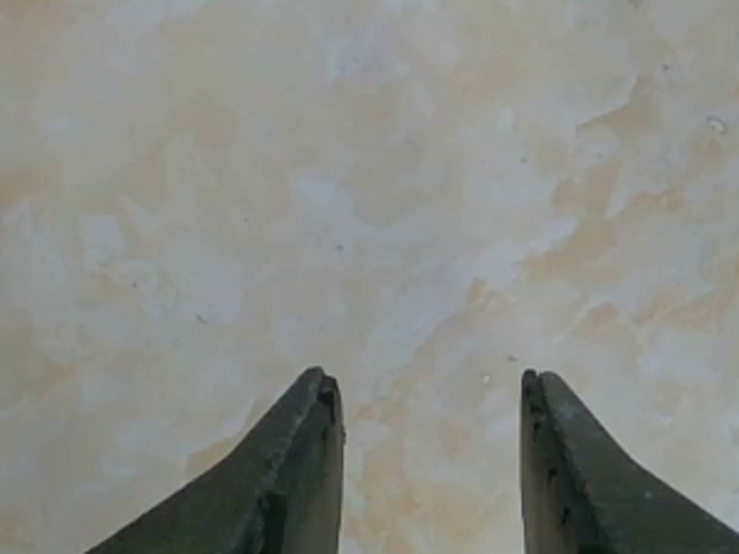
distance from camera to point (574, 1) (millimeters) = 321
point (95, 21) observed depth (millimeters) = 327
Distance (point (105, 473), point (601, 280)) (millimeters) = 154
point (458, 251) distance from lens (millimeters) = 313
point (601, 280) depth estimate (millimeters) = 310
